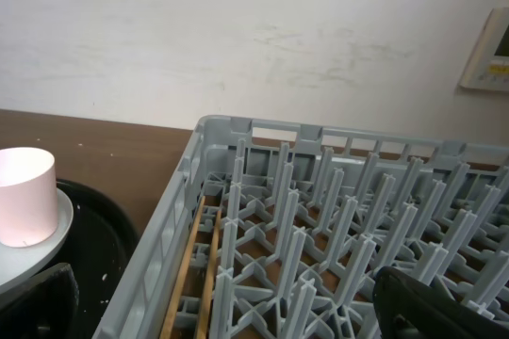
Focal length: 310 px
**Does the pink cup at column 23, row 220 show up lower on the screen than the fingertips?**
no

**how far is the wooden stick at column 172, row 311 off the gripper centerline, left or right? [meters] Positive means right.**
-0.04

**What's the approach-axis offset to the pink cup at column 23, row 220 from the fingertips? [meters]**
0.17

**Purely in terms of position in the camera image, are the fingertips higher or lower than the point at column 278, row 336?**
higher

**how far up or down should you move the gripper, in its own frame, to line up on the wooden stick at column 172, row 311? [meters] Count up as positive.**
-0.14

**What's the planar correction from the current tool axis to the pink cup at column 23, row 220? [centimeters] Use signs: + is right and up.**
(-19, -10)

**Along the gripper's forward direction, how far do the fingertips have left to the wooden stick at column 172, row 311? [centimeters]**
11

